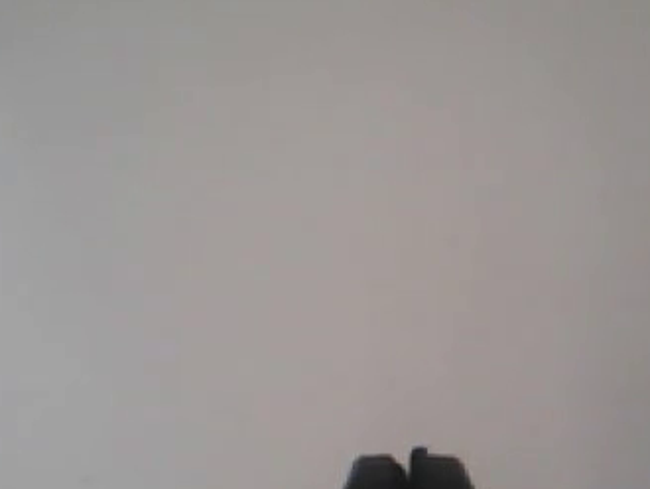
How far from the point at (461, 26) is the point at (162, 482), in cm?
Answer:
Taking depth into account, the point at (162, 482) and the point at (461, 26) are 29.0 cm apart.
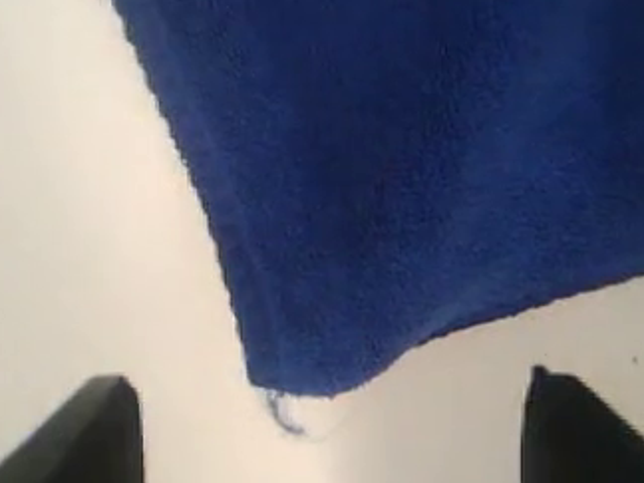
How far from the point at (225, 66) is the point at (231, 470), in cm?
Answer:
Taking depth into account, the point at (231, 470) and the point at (225, 66) are 8.8 cm apart.
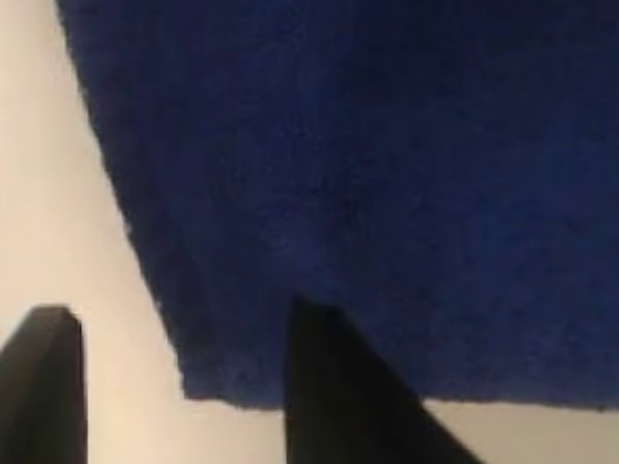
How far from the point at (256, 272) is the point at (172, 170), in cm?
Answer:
Taking depth into account, the point at (172, 170) and the point at (256, 272) are 1.9 cm apart.
